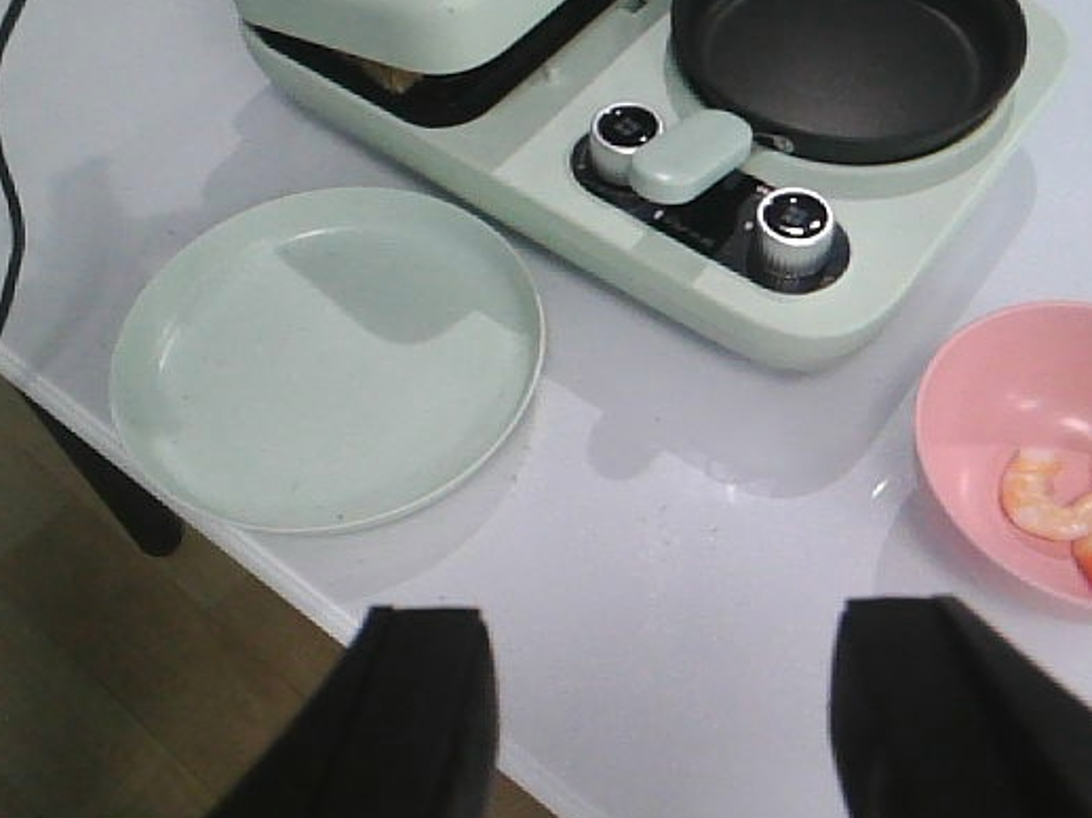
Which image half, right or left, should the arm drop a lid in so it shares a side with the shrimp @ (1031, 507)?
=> Right.
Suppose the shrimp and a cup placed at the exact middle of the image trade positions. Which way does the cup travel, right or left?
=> Right.
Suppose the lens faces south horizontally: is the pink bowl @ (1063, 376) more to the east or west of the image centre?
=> West.
